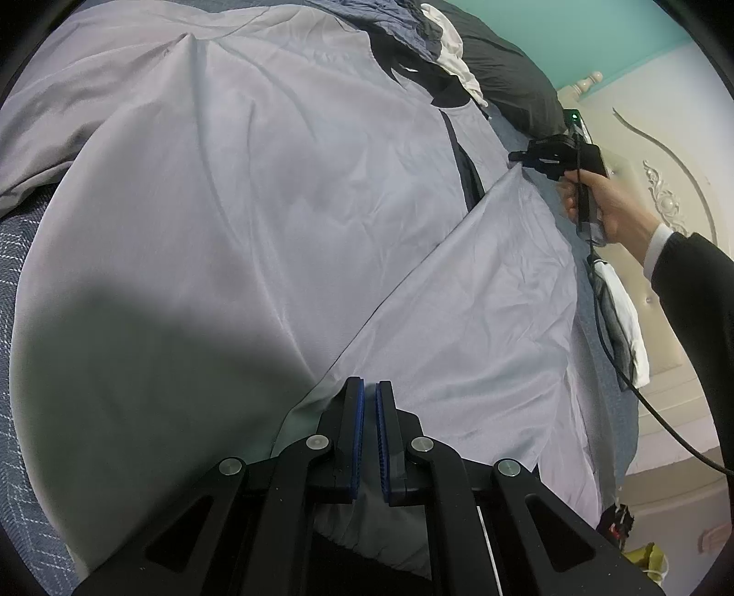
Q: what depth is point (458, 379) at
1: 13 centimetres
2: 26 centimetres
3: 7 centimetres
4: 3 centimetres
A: 1
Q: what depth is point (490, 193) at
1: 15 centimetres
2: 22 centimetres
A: 2
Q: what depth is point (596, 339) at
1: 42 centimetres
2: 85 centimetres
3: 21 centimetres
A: 1
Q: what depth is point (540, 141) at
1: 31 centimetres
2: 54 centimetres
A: 1
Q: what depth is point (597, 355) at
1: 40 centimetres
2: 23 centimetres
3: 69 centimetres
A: 1
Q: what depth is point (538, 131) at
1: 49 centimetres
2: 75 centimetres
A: 2
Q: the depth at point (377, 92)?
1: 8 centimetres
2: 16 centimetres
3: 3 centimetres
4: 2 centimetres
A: 2
